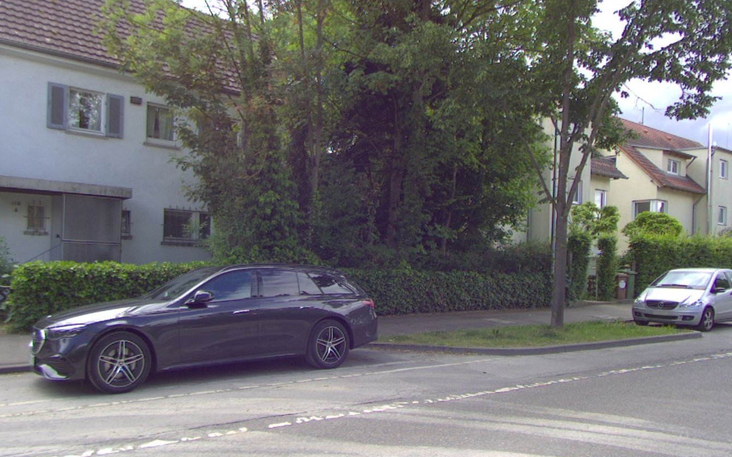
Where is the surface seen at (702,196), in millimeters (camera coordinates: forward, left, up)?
(35097, -20395, 1816)

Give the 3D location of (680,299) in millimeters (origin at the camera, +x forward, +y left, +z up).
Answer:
(14793, -8155, -1805)

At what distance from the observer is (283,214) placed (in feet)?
41.7

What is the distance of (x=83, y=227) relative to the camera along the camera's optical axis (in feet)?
44.8

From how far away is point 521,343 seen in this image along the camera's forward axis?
9.59 meters

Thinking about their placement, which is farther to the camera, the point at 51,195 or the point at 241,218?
the point at 51,195

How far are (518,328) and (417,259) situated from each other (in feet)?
13.7

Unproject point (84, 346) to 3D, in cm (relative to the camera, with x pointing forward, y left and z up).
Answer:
(586, 321, -129)

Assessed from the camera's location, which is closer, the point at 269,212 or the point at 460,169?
the point at 269,212

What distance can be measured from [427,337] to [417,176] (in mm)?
6220

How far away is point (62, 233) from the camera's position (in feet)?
43.4

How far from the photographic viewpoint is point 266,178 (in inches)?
481

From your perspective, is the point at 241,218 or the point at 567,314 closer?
the point at 241,218

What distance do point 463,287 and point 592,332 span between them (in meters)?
5.02

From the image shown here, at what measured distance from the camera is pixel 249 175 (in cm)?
1259

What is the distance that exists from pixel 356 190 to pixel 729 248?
2122 centimetres

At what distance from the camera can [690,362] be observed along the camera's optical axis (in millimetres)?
8892

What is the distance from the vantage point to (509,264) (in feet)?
58.9

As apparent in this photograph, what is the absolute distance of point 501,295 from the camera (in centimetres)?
1687

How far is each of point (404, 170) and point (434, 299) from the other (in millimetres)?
4814

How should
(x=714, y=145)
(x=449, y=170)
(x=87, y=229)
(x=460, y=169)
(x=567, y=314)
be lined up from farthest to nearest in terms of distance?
(x=714, y=145), (x=460, y=169), (x=449, y=170), (x=567, y=314), (x=87, y=229)

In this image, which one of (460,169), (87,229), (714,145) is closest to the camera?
(87,229)

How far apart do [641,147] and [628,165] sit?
63.3 inches
